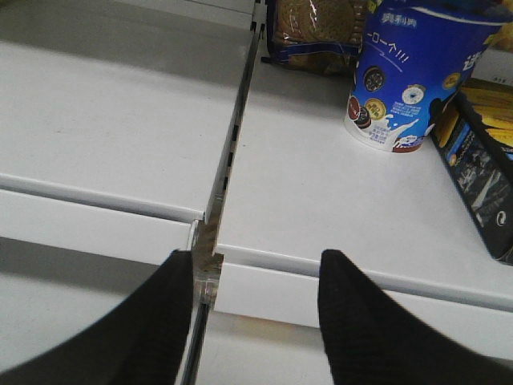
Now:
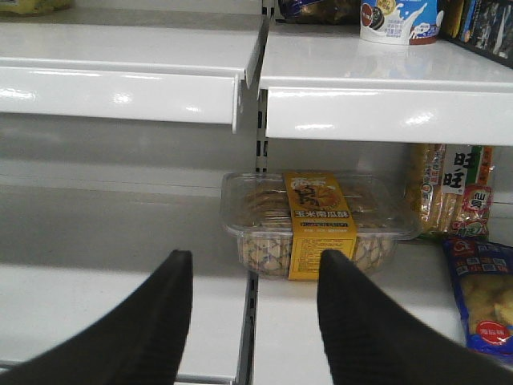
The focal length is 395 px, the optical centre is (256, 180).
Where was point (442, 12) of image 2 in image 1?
[433, 125]
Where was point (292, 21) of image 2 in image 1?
[278, 64]
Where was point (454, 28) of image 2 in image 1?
[443, 137]
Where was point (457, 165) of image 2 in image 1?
hidden
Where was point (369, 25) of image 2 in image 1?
[355, 120]
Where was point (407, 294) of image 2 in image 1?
hidden
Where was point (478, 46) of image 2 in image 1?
[460, 183]
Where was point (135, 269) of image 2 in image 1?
[86, 283]
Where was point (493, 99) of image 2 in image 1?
[454, 308]
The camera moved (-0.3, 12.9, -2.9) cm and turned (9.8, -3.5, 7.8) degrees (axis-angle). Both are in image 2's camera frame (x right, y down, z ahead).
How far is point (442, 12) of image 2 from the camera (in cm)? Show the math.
Same point in image 1: (433, 125)
Lens distortion: small
Corrected for the turn = (433, 125) rotated by (-9.8, 3.5, -7.8) degrees = (455, 167)
Disparity in y = 167 - 12 = 155 px
Pixels from centre = 167 - 180 = -13 px
Depth = (focal length * move down - pixels from centre * move ahead) / disparity = (395 * 12.9 - (-13) * (-2.9)) / 155 = (5095.5 - 37.7) / 155 = 5057.8 / 155 = 32.6 cm
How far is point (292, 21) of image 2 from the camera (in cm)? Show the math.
Same point in image 1: (278, 64)
Lens distortion: small
Corrected for the turn = (278, 64) rotated by (-9.8, 3.5, -7.8) degrees = (290, 131)
Disparity in y = 131 - 21 = 110 px
Pixels from centre = 131 - 180 = -49 px
Depth = (focal length * move down - pixels from centre * move ahead) / disparity = (395 * 12.9 - (-49) * (-2.9)) / 110 = (5095.5 - 142.1) / 110 = 4953.4 / 110 = 45.0 cm
